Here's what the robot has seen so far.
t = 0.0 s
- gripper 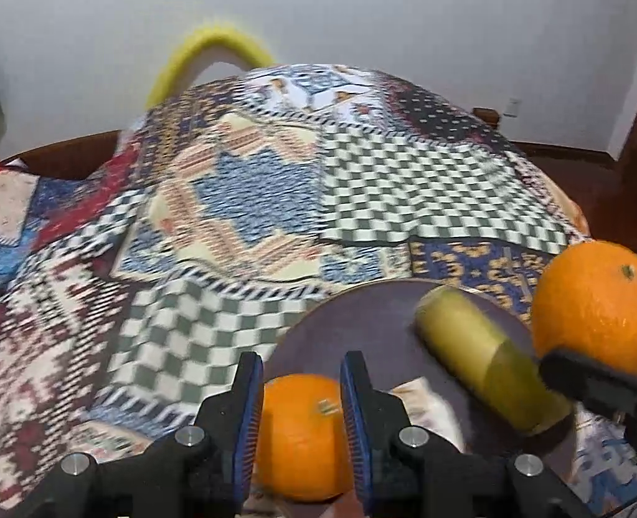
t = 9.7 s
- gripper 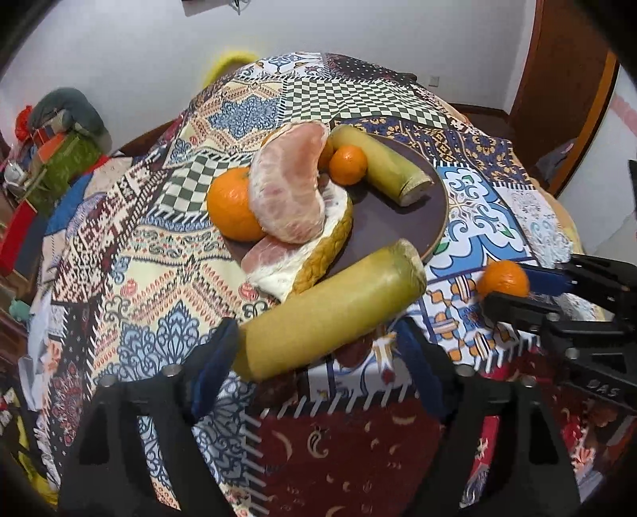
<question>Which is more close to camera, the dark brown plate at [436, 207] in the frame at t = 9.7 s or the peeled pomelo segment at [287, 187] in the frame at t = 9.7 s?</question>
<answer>the peeled pomelo segment</answer>
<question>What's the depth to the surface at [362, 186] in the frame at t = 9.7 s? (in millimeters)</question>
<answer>around 216 mm</answer>
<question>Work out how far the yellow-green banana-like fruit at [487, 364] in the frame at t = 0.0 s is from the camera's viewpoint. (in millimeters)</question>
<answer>around 197 mm</answer>
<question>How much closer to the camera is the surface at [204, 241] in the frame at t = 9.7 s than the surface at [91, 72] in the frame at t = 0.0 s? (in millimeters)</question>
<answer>869 mm</answer>
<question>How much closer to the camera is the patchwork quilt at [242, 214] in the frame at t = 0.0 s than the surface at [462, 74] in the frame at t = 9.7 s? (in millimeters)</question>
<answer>821 mm</answer>
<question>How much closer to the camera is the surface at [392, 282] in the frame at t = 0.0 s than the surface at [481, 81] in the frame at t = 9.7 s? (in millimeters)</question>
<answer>943 mm</answer>
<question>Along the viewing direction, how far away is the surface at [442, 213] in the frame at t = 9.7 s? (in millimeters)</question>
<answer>around 170 mm</answer>
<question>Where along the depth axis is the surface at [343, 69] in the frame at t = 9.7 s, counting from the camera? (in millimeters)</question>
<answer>around 419 mm</answer>
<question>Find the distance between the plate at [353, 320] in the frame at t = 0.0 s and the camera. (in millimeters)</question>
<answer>around 243 mm</answer>
